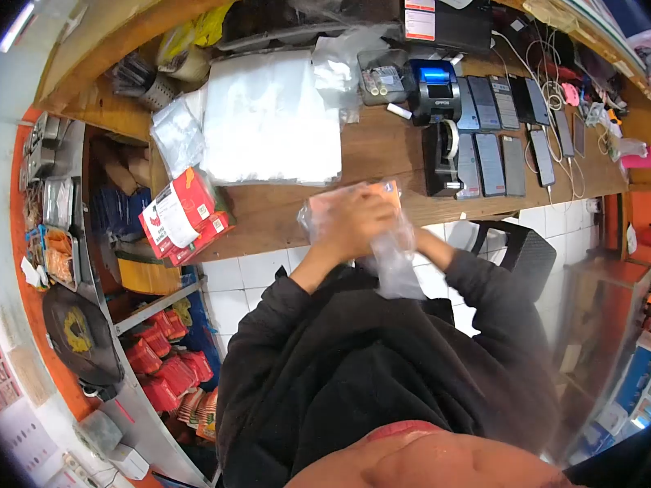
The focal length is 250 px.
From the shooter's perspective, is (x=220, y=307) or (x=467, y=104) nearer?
(x=467, y=104)

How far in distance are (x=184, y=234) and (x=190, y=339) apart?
122.9 centimetres

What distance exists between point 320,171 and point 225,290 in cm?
129.0

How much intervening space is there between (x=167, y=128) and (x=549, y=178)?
107.3cm

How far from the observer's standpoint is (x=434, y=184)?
0.530 meters

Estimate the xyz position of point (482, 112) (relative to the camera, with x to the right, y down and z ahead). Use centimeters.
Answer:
(40.7, -34.2, 49.2)

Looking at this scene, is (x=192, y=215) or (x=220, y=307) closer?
(x=192, y=215)

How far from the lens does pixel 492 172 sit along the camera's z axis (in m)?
0.516

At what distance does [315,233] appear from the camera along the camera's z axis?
480mm

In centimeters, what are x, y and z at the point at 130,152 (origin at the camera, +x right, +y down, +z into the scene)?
(-106.5, -48.5, 98.5)

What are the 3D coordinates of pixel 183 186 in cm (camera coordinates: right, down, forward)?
(-28.1, -11.0, 42.9)

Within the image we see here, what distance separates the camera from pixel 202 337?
1359mm

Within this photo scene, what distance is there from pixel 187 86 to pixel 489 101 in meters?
0.817

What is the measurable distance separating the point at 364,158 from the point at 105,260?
167.3 cm

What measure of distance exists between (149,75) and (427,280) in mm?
867

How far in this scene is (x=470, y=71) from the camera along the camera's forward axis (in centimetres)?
47.3

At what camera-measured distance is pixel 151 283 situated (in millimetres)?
1125

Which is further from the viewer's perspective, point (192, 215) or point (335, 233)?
point (192, 215)

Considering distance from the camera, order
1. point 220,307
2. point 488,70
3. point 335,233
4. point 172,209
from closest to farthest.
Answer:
1. point 335,233
2. point 172,209
3. point 488,70
4. point 220,307

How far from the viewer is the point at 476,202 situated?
1.760 feet

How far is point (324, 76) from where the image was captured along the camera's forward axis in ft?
1.526

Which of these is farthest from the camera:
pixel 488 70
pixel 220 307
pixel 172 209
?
pixel 220 307

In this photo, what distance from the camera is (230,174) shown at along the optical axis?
21.14 inches
